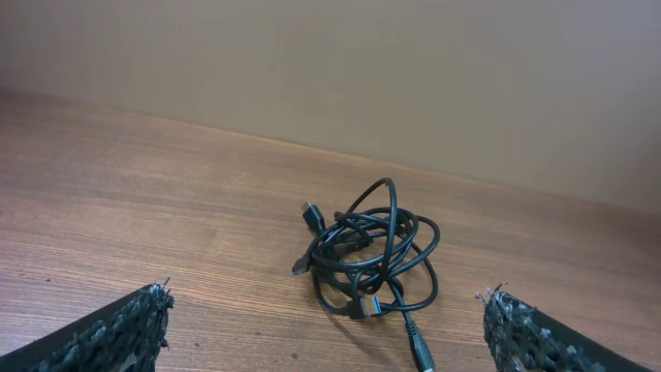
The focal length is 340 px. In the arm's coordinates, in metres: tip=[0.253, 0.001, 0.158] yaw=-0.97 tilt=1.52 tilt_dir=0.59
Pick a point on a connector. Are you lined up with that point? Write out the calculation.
Connector: pixel (313, 216)
Going straight down, the gripper lands: below the image
Error right in the image ~ 0.009 m
Error up in the image ~ 0.261 m
Image right, in the arm's axes = (cos(yaw), sin(yaw)) = (cos(-0.97), sin(-0.97)) = (0.565, -0.825)
Image up, in the arm's axes = (-sin(yaw), cos(yaw)) = (0.825, 0.565)
Move = error right * image right + error up * image up = 0.009 * (0.565, -0.825) + 0.261 * (0.825, 0.565) = (0.220, 0.140) m
Target = tip + move = (0.253, 0.001) + (0.220, 0.140) = (0.473, 0.141) m
Distance to move = sqrt(0.220**2 + 0.140**2) = 0.261 m
Lined up (within 0.02 m)? 0.261 >= 0.02, so no
